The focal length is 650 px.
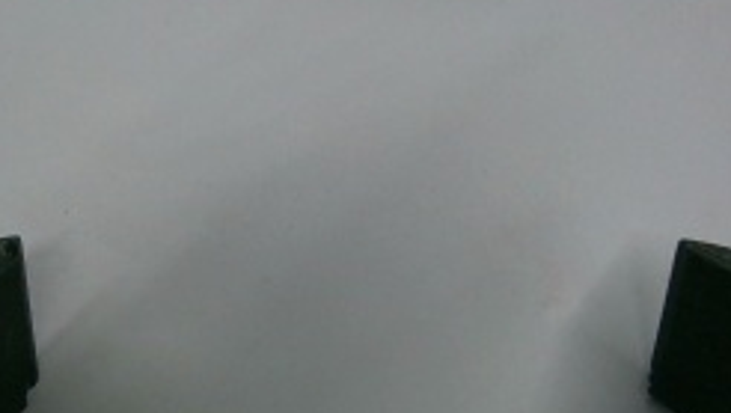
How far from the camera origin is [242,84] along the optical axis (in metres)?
0.12

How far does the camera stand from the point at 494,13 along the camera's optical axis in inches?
5.44

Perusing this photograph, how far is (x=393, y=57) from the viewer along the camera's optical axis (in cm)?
13.0

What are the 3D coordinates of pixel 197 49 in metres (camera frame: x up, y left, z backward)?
(0.032, 0.034, -0.127)

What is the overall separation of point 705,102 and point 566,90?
0.03m

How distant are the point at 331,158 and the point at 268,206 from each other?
1.5 centimetres

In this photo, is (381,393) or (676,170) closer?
(381,393)

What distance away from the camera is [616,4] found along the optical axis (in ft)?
0.47

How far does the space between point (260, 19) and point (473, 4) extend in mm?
45

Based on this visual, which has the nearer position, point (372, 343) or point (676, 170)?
point (372, 343)

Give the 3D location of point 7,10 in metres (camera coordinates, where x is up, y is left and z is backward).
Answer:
(0.041, 0.075, -0.127)

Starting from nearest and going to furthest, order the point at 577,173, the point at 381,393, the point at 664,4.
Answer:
the point at 381,393, the point at 577,173, the point at 664,4

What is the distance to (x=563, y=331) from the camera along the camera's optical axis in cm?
10.9

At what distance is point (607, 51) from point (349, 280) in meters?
0.07

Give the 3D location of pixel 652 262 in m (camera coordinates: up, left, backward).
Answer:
(-0.010, -0.048, -0.116)

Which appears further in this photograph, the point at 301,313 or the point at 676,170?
the point at 676,170

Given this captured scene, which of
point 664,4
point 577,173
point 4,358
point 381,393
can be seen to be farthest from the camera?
point 664,4

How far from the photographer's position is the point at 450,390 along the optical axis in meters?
0.10

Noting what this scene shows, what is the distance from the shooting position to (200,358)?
0.10m

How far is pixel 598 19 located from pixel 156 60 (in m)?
0.09

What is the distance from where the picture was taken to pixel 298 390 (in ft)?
0.33

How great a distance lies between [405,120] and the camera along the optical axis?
0.12 metres
